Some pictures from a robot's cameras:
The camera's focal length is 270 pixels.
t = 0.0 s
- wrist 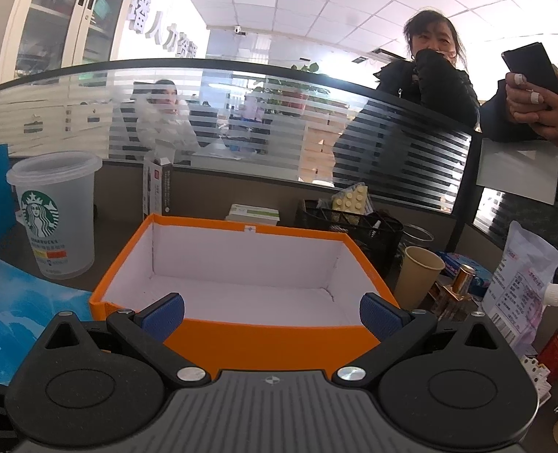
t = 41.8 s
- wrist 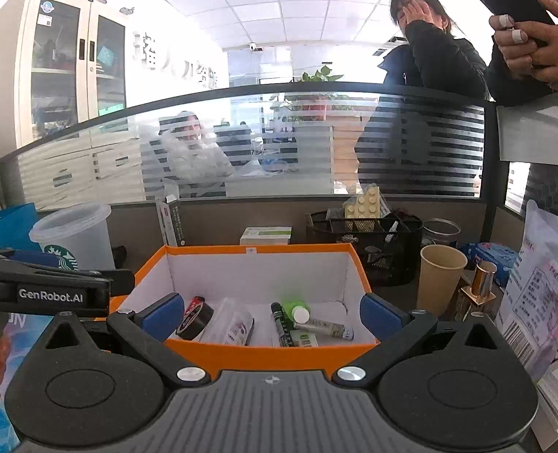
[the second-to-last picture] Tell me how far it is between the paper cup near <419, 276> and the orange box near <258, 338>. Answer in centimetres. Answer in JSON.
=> {"estimate_cm": 30.4}
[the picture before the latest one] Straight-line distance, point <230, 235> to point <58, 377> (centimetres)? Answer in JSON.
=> {"estimate_cm": 34.5}
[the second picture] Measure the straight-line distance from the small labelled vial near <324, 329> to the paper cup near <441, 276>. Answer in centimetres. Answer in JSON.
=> {"estimate_cm": 18.1}
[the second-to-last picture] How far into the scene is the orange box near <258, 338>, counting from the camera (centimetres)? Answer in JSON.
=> {"estimate_cm": 20.9}
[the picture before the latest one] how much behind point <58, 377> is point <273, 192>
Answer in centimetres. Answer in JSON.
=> {"estimate_cm": 50.0}
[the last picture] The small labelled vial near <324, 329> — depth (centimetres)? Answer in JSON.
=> {"estimate_cm": 33.0}
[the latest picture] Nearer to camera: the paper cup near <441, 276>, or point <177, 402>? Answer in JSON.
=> {"estimate": "point <177, 402>"}
